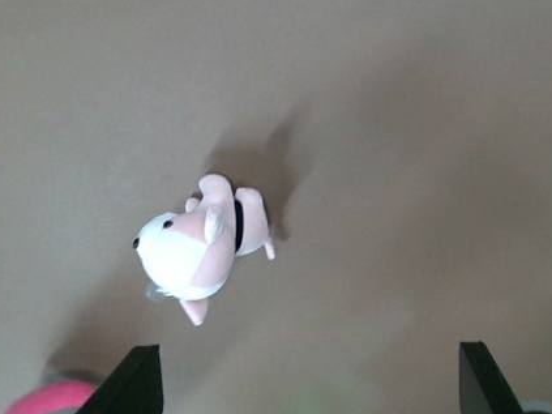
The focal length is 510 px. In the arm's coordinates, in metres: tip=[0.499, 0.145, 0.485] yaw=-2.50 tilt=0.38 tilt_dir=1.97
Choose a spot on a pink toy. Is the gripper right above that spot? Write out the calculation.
Pink toy: pixel (188, 250)
Spot straight below the gripper: (367, 24)
Gap right in the image: about -0.194 m
Gap up in the image: about -0.218 m
Image right, in the arm's axes = (cos(yaw), sin(yaw)) = (cos(-2.50), sin(-2.50)) = (-0.801, -0.598)
Image up, in the arm's axes = (-sin(yaw), cos(yaw)) = (0.598, -0.801)
Move = gap right * image right + gap up * image up = -0.194 * (-0.801, -0.598) + (-0.218) * (0.598, -0.801) = (0.025, 0.291) m
Target = tip + move = (0.499, 0.145) + (0.025, 0.291) = (0.524, 0.436) m
Distance to move = sqrt(0.025^2 + 0.291^2) = 0.292 m
Lined up (within 0.02 m)? 0.292 >= 0.02, so no
